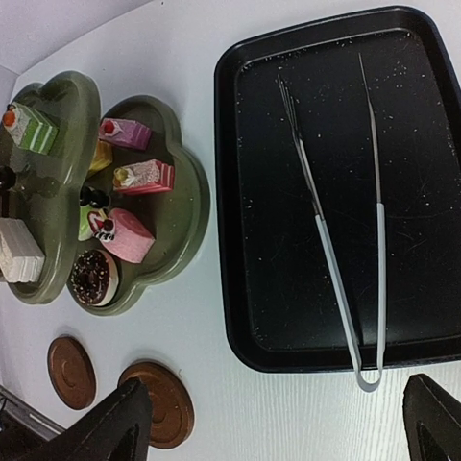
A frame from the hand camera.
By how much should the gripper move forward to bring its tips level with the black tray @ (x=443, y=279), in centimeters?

~15.2 centimeters.

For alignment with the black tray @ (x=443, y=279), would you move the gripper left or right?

Right.

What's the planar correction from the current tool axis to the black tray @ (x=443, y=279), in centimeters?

14.3 centimeters right, 6.4 centimeters down.

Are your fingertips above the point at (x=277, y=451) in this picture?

Yes.

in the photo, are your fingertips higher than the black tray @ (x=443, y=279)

No.

